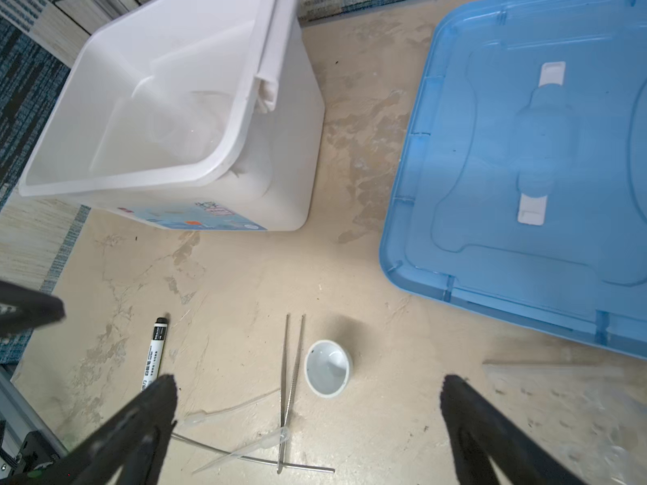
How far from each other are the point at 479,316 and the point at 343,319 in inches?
4.94

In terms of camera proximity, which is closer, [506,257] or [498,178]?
[506,257]

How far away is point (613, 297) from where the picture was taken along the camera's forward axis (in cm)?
22.0

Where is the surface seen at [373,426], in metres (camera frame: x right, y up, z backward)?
(0.045, -0.158, -0.256)

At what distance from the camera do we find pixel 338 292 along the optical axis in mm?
304

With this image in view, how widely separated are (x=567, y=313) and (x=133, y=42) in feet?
1.82

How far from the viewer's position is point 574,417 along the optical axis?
21.1 cm

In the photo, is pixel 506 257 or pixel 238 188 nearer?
pixel 238 188

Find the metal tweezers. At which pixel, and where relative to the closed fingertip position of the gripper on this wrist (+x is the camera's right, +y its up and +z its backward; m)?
(295, 373), offset (-0.025, -0.082, -0.200)

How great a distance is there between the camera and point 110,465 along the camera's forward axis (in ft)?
0.21

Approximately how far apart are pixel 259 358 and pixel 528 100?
1.259 feet

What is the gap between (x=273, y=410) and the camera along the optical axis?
0.29 metres

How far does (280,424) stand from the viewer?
28.5 centimetres

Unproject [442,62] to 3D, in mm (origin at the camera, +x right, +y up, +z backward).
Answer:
(143, 204, -335)

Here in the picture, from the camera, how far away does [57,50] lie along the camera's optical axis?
51.7cm

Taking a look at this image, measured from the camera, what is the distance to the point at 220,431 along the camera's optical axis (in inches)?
12.05

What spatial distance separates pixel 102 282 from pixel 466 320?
56.0cm

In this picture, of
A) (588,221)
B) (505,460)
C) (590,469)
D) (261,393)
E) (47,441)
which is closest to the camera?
(505,460)
